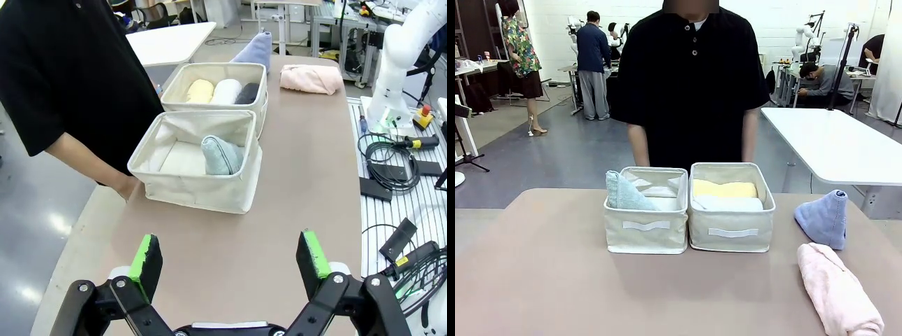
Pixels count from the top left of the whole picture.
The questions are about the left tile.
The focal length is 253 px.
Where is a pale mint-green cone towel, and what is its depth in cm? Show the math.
Position in the image: (221, 154)
Opposite edges: (222, 139), (222, 175)
Apparent size = 175 - 139 = 36 px
Physical size: about 7.4 cm
Distance = focal length * physical size / apparent size = 253 * 7.4 / 36 = 52.0 cm
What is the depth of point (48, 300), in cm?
132.6
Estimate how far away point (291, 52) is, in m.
2.84
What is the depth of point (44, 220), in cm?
178.5
